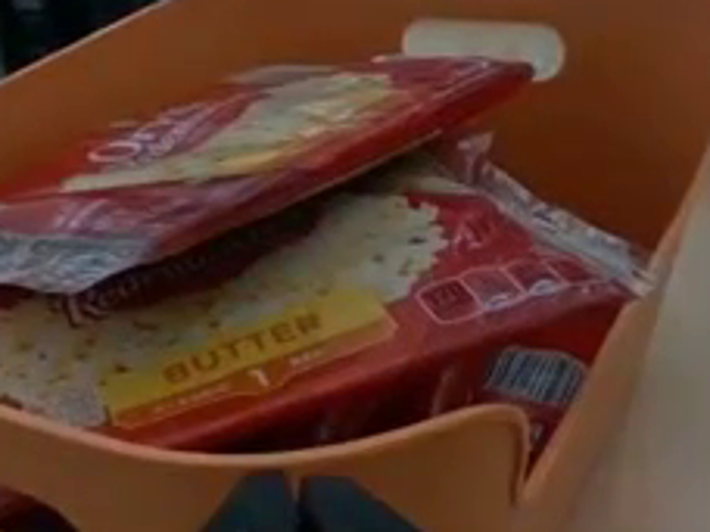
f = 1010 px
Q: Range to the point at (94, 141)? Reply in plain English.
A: The range from the camera to the point at (94, 141) is 29.7cm.
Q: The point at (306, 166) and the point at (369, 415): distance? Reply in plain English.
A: The vector from the point at (306, 166) to the point at (369, 415) has a length of 6.2cm.
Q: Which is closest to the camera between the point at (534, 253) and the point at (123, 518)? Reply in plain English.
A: Between the point at (534, 253) and the point at (123, 518), the lens is nearest to the point at (123, 518).
